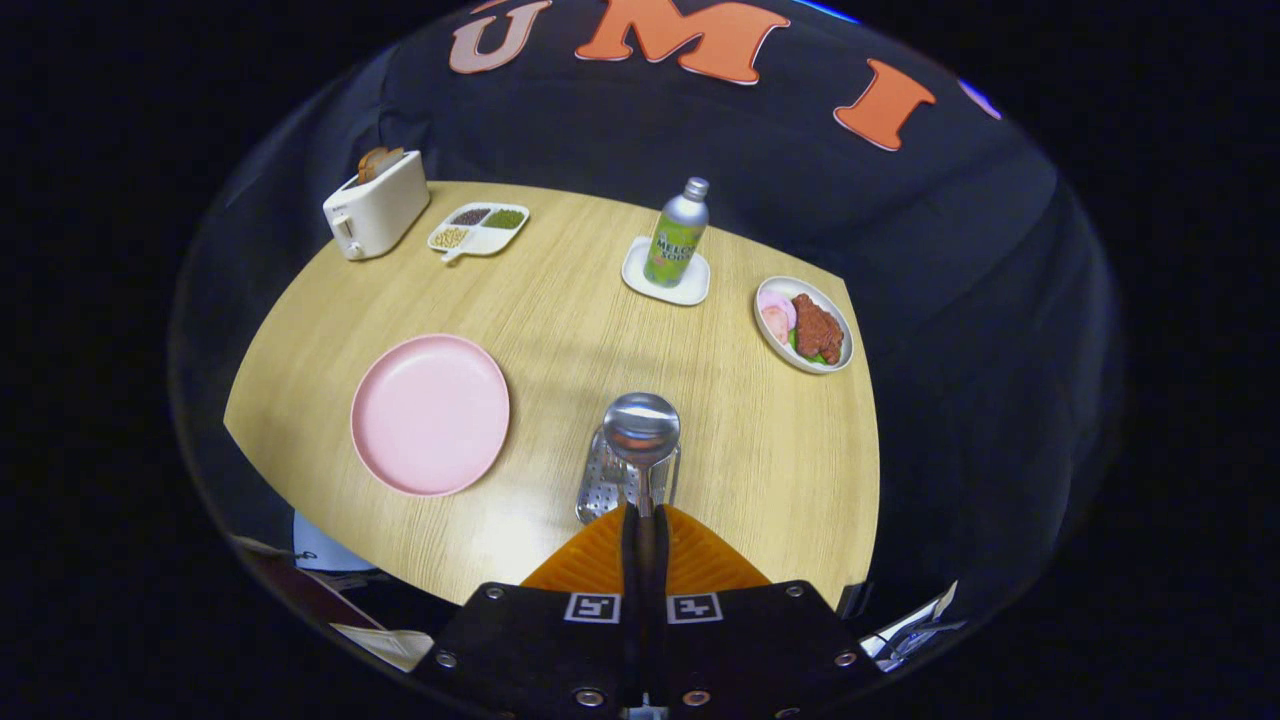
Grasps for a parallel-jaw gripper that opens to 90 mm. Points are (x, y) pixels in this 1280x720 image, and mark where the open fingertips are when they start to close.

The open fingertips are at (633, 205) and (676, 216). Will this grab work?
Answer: No

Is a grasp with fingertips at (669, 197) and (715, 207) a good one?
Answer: Yes

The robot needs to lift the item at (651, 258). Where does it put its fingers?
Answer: [[668, 193], [715, 206]]

